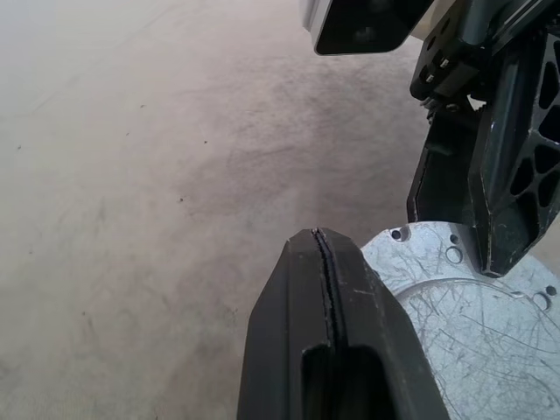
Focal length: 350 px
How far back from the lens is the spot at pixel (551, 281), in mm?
About 100 mm.
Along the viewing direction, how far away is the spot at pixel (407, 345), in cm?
About 6.0 cm.
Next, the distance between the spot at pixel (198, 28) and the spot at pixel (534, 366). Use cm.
About 27.7 cm.
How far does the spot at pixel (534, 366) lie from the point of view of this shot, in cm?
About 8.7 cm.
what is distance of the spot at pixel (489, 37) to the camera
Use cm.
About 10.9 cm.
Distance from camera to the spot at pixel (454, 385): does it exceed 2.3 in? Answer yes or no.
Yes.
